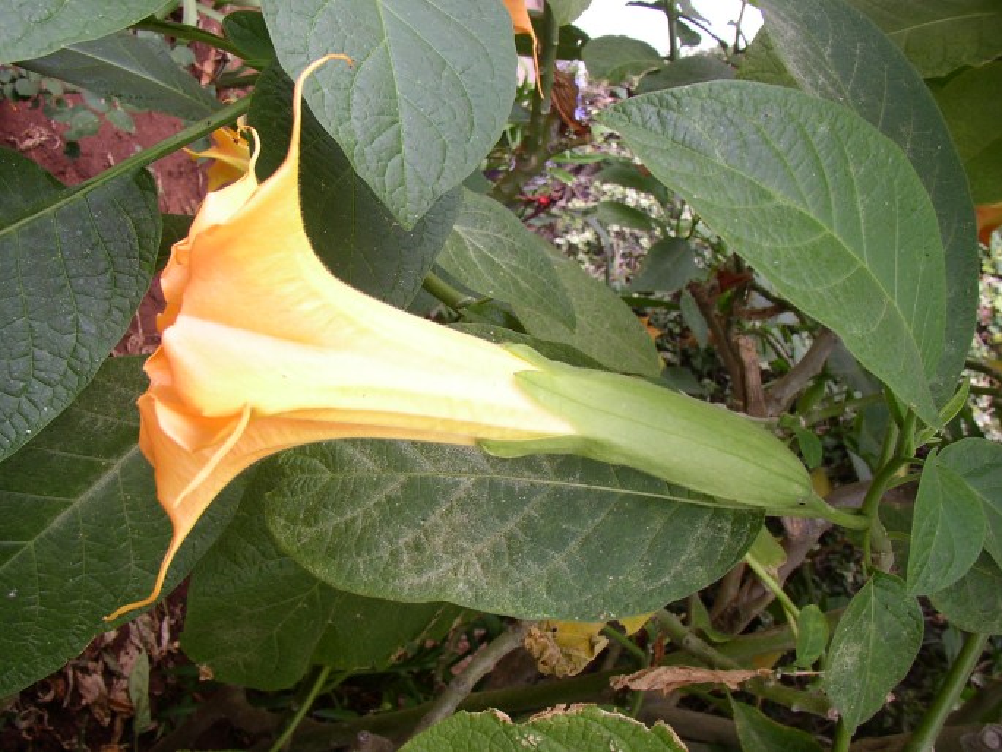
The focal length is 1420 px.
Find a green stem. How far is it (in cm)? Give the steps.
Position in the image: (145, 155)
Edges: (5, 228), (247, 103)
Size in pixels = sqrt((247 - 5)**2 + (228 - 103)**2) = 272 px
Actual size ~ 11.1 cm
Depth = focal length * actual size / size in pixels = 1420 * 11.1 / 272 = 57.9 cm
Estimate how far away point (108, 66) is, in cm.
65.7
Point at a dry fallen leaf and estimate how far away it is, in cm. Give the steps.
Position in the image: (685, 678)
Edges: (609, 682), (771, 673)
Size in pixels = sqrt((771 - 609)**2 + (682 - 673)**2) = 162 px
Actual size ~ 7.2 cm
Depth = focal length * actual size / size in pixels = 1420 * 7.2 / 162 = 63.1 cm
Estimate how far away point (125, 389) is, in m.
0.613
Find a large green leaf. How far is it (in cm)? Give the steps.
Position in the image: (495, 528)
Edges: (266, 506), (740, 555)
Size in pixels = sqrt((740 - 266)**2 + (555 - 506)**2) = 477 px
Actual size ~ 18.7 cm
Depth = focal length * actual size / size in pixels = 1420 * 18.7 / 477 = 55.7 cm
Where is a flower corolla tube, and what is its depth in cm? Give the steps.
Position in the image: (378, 372)
Edges: (161, 325), (805, 471)
Size in pixels = sqrt((805 - 161)**2 + (471 - 325)**2) = 660 px
Actual size ~ 20.3 cm
Depth = focal length * actual size / size in pixels = 1420 * 20.3 / 660 = 43.7 cm
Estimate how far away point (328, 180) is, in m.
0.561
